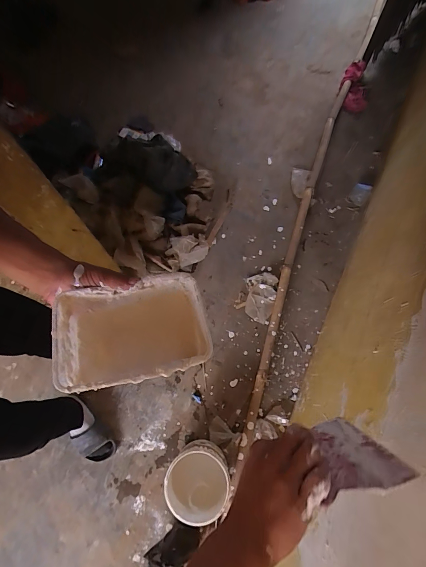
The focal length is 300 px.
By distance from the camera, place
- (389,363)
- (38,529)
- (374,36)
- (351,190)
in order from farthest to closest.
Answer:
1. (374,36)
2. (351,190)
3. (38,529)
4. (389,363)

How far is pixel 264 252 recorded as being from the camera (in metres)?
1.24

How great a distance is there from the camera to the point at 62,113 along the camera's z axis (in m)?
1.31

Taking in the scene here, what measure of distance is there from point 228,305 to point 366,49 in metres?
1.58

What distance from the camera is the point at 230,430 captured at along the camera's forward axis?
1020 millimetres

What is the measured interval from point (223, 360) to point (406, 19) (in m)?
2.09

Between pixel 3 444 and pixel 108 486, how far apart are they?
1.658 feet

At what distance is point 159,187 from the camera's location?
1104 mm

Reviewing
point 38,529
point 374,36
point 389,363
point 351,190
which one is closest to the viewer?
point 389,363

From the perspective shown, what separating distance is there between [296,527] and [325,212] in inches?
47.63

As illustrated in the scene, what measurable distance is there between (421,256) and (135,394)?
0.94 m

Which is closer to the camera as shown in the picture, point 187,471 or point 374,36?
point 187,471

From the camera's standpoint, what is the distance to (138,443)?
101.6cm

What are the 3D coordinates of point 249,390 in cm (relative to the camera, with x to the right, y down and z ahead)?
(13.1, 38.4, 107.1)

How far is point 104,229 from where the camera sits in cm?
116.5

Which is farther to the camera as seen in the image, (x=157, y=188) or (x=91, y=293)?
(x=157, y=188)

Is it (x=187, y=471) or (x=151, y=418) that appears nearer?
(x=187, y=471)

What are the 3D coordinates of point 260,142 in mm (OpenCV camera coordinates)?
(223, -663, 1397)

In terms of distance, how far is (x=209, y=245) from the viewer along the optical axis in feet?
4.04

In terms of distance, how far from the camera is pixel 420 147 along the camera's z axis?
96.1 centimetres

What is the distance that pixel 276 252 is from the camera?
124.3cm

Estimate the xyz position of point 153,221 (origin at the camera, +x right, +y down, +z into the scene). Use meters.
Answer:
(-0.230, -0.236, 1.141)

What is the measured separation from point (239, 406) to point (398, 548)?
0.73 metres
